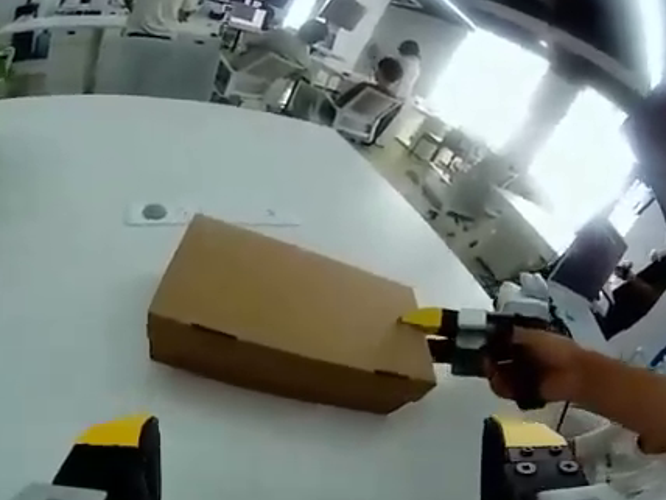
Please tell me the depth of the spot at pixel (380, 80) as seen from the camera. In centimeters, please.
252.0 centimetres
Work out how far the spot at pixel (49, 256) is from the camera's viewpoint. In centimeters, please.
30.6 centimetres
Looking at this photo, what's the depth of the spot at pixel (120, 304)? In centimeters, please.
31.9 centimetres
Looking at this photo, what's the depth of the spot at pixel (366, 126)? In centimeters, please.
289.7 centimetres
Now determine: the spot at pixel (111, 282) or the spot at pixel (235, 221), which is farther from the camera?
the spot at pixel (235, 221)
what depth is the spot at pixel (438, 114) at
In centimeters, please.
446.4 centimetres
